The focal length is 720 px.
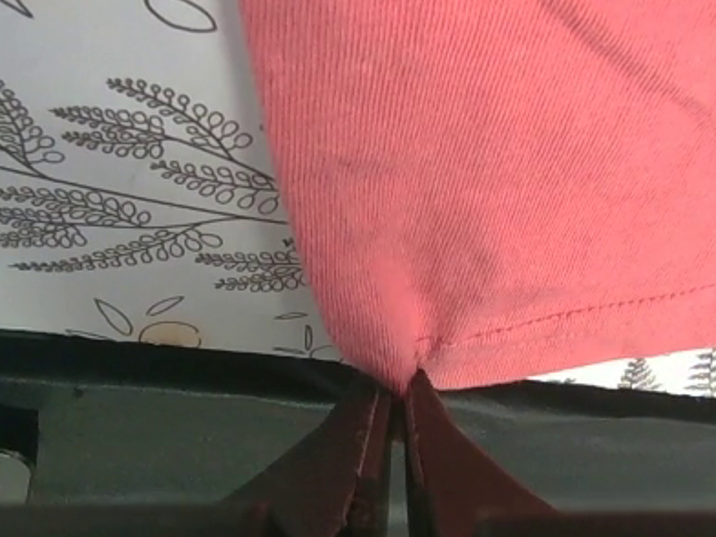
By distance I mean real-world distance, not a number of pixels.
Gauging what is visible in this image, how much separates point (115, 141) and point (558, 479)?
165mm

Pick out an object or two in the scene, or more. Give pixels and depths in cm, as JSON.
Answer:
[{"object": "brick-red t-shirt", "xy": [596, 84], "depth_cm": 9.8}]

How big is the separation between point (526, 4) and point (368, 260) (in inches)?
1.77

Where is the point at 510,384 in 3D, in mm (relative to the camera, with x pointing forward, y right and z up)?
(158, 34, -26)

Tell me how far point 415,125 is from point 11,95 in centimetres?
4.9

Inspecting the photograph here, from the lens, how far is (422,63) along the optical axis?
3.54 inches

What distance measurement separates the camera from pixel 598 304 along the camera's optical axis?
0.136 m

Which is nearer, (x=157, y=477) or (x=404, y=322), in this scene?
(x=404, y=322)

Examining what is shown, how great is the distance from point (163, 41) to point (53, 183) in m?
0.026

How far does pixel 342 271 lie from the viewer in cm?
11.4

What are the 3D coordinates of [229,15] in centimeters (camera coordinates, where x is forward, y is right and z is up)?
(8.1, -1.4, 2.8)

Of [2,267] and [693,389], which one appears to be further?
[693,389]

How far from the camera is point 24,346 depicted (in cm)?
12.7

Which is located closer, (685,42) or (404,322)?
(685,42)

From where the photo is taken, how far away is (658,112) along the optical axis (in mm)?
103

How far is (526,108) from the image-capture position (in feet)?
0.323

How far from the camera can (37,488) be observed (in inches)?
6.35

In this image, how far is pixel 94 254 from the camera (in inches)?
4.18
